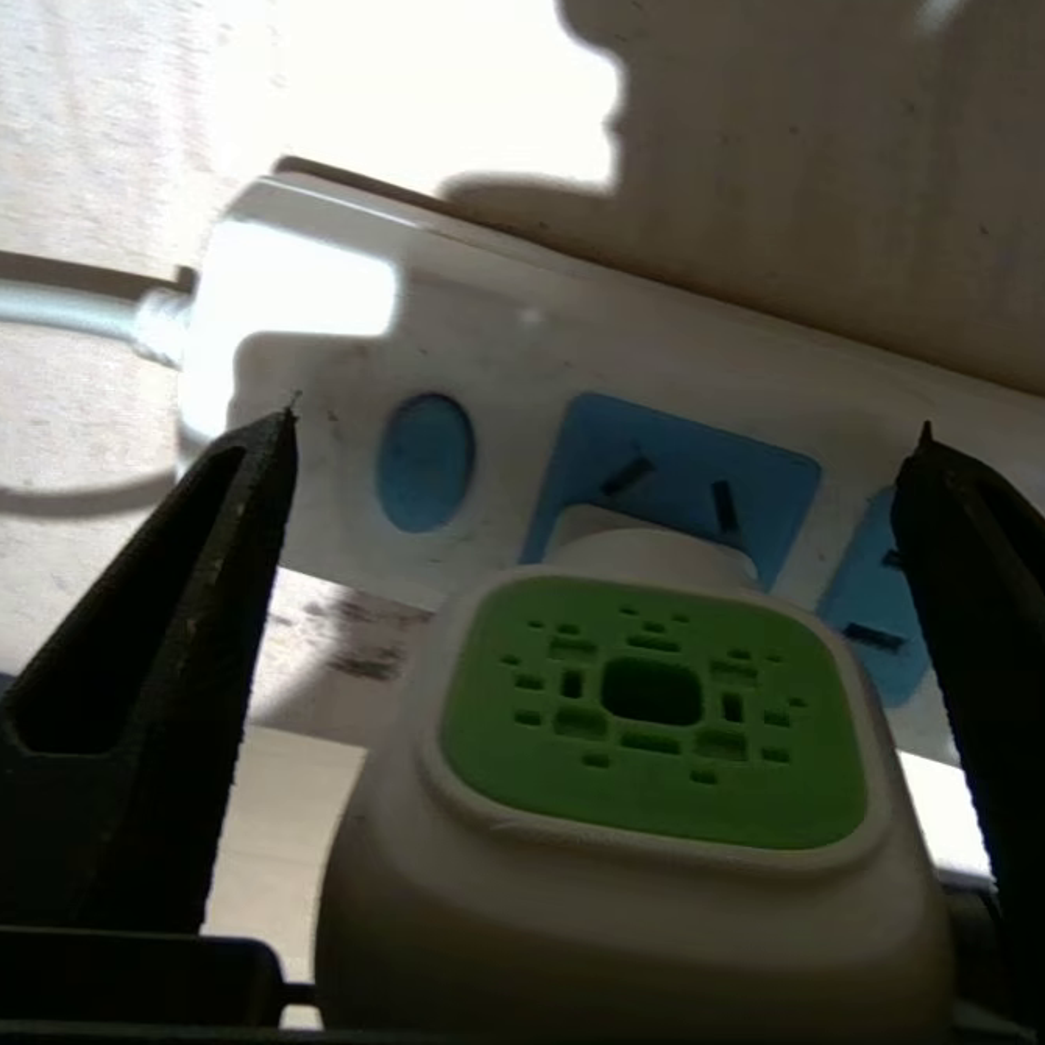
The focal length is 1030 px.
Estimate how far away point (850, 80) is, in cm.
14.1
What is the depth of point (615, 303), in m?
0.141
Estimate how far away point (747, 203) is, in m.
0.151
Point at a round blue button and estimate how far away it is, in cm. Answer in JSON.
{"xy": [428, 434], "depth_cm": 14.7}
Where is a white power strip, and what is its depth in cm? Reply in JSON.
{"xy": [518, 384], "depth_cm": 14.1}
